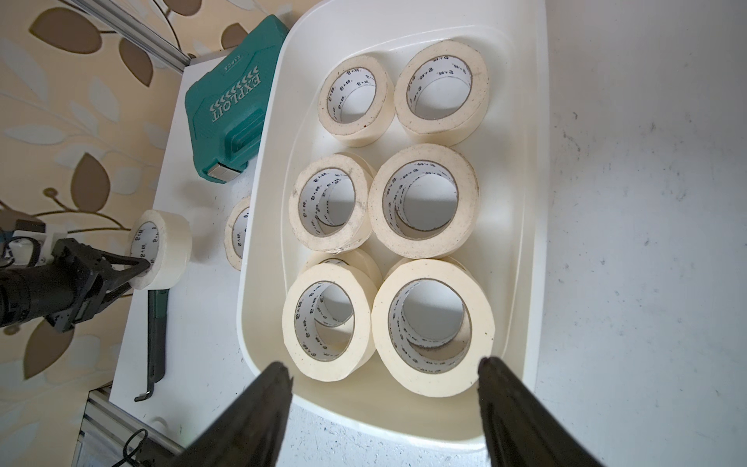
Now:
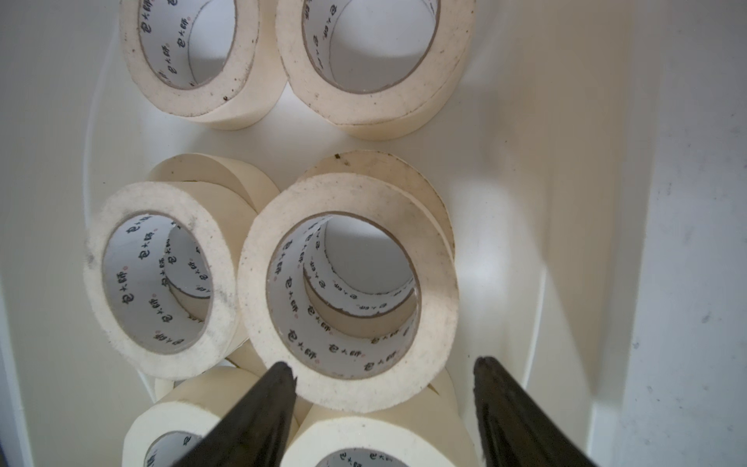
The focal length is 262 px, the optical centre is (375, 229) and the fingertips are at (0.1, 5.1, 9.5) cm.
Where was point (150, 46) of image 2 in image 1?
[329, 107]
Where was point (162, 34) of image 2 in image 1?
[334, 102]
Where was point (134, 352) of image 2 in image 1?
[307, 237]
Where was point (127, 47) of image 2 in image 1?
[320, 107]
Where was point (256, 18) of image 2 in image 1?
[385, 91]
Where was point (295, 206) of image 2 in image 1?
[401, 159]
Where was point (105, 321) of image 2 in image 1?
[295, 222]
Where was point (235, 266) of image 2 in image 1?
[368, 189]
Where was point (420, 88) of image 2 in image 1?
[462, 115]
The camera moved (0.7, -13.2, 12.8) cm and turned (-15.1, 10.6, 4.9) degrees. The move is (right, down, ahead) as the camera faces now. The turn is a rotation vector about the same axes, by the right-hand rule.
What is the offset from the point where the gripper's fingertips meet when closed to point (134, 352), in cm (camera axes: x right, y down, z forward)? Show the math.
Match in image 1: (307, 237)
Lens distortion: small
With the camera's turn undone = (307, 237) rotated by (15.1, -10.6, -4.9) degrees = (247, 173)
Disparity in y = 173 − 352 = -179 px
Pixels from centre = 173 − 229 = -56 px
Depth = (focal length × move down − pixels from centre × move ahead) ÷ disparity = (262 × (-13.2) − (-56) × 12.8) ÷ (-179) = (-3458.4 − (-716.8)) ÷ (-179) = -2741.6 ÷ (-179) = 15.3 cm
Right of the camera ≈ -14.2 cm
Down from the camera ≈ 6.7 cm
Offset = (right, down, depth) − fingertips = (-14.2, 6.7, 15.3) − (0.1, 5.1, 9.5) = (-14.3, 1.6, 5.8) cm
Between the fingers? no
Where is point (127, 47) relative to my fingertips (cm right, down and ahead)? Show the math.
Match in image 1: (320, 107)
Lens distortion: small
With the camera's turn undone = (320, 107) rotated by (15.1, -10.6, -4.9) degrees = (233, 4)
Disparity in x = 233 − 127 = 106 px
Pixels from centre = 233 − 375 = -142 px
Depth = (focal length × move right − pixels from centre × move ahead) ÷ disparity = (262 × 0.7 − (-142) × 12.8) ÷ 106 = (183.4 − (-1817.6)) ÷ 106 = 2001 ÷ 106 = 18.9 cm
Right of the camera ≈ -18.0 cm
Down from the camera ≈ -12.3 cm
Offset = (right, down, depth) − fingertips = (-18.0, -12.3, 18.9) − (0.1, 5.1, 9.5) = (-18.1, -17.4, 9.4) cm
Between the fingers? no
